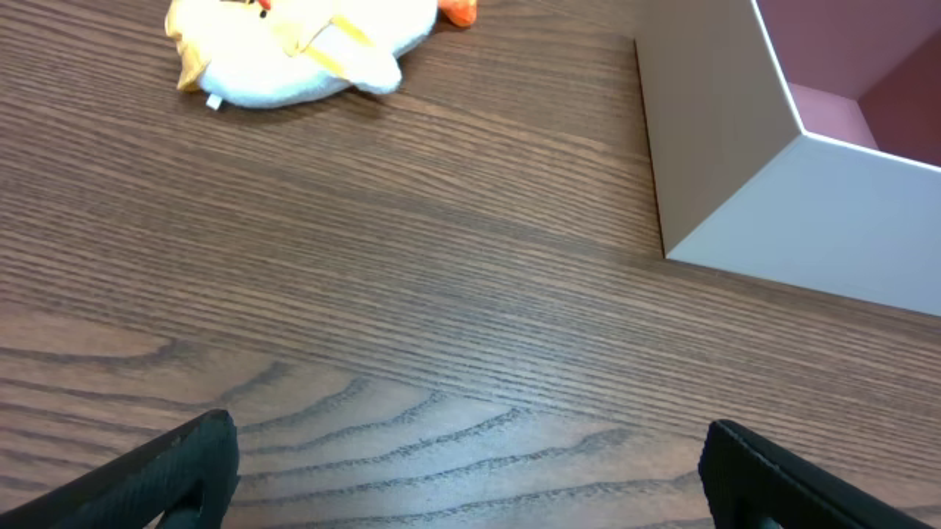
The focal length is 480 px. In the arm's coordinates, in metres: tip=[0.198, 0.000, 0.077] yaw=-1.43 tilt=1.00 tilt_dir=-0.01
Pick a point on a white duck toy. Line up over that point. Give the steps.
White duck toy: pixel (272, 52)
Going straight down, the gripper lands at: (413, 480)
Offset right in the picture ~ -0.080 m
Offset up in the picture ~ 0.171 m
Picture right, in the arm's axes = (cos(yaw), sin(yaw)) = (cos(-1.43), sin(-1.43)) = (0.140, -0.990)
Picture up, in the arm's axes = (-sin(yaw), cos(yaw)) = (0.990, 0.140)
Move = offset right * picture right + offset up * picture up = -0.080 * (0.140, -0.990) + 0.171 * (0.990, 0.140) = (0.158, 0.103) m
Target = tip + move = (0.198, 0.000) + (0.158, 0.103) = (0.356, 0.103) m
Length of the move = sqrt(0.158**2 + 0.103**2) = 0.189 m
Lined up before moving (within 0.02 m)? 0.189 >= 0.02, so no
